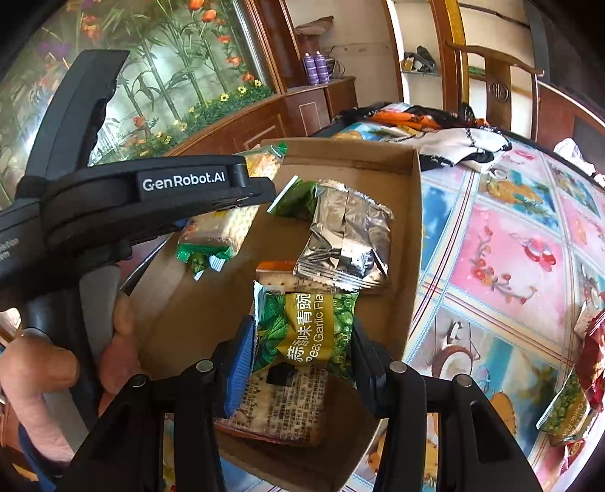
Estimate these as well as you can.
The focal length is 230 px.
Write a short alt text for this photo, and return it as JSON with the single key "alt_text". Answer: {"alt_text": "A hand-held gripper holds a small snack packet over an open cardboard box of wrapped snacks on a table."}
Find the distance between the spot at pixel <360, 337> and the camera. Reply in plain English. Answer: That's 9.2 centimetres.
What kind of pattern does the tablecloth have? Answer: Colourful printed picture squares with striped borders
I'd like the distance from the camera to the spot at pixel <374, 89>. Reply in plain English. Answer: 118.2 centimetres from the camera.
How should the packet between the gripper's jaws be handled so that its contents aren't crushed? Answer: Grip it lightly by its sides and lower it gently before letting go.
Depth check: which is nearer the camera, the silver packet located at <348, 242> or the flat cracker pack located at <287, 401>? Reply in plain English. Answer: The flat cracker pack, by the look of it.
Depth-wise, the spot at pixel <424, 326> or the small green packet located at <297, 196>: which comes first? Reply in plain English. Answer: The spot at pixel <424, 326> is closer to the camera.
